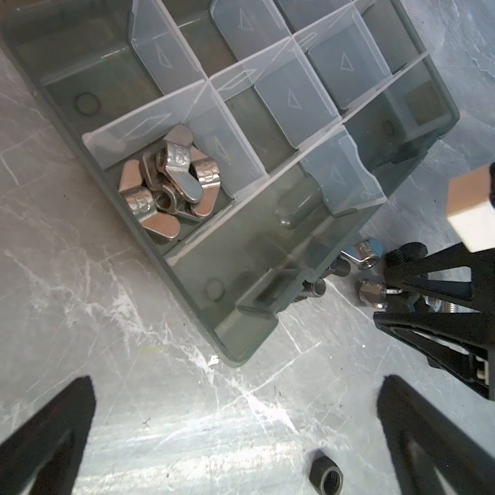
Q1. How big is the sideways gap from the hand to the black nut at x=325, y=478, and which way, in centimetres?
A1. 6.5 cm right.

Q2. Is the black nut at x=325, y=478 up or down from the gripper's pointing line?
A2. Down.

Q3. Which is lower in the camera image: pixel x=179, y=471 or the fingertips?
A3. Pixel x=179, y=471.

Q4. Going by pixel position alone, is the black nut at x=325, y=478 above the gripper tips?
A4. No.

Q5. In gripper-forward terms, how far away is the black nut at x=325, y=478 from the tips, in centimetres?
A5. 5.3 cm.

